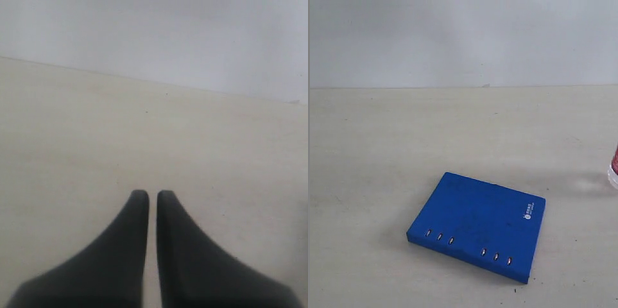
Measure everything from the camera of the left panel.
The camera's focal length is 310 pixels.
<question>What's the depth to the spot at pixel 218,182? No need to be exact. Use a full sentence.</question>
<answer>The depth at the spot at pixel 218,182 is 42cm.</answer>
<question>What's the depth to the spot at pixel 278,60? No need to be exact. Use a full sentence.</question>
<answer>The depth at the spot at pixel 278,60 is 61cm.</answer>
<question>What's the depth to the spot at pixel 136,123? No need to be exact. Use a full sentence.</question>
<answer>The depth at the spot at pixel 136,123 is 50cm.</answer>
<question>What's the depth to the spot at pixel 273,114? No need to be exact. Use a full sentence.</question>
<answer>The depth at the spot at pixel 273,114 is 61cm.</answer>
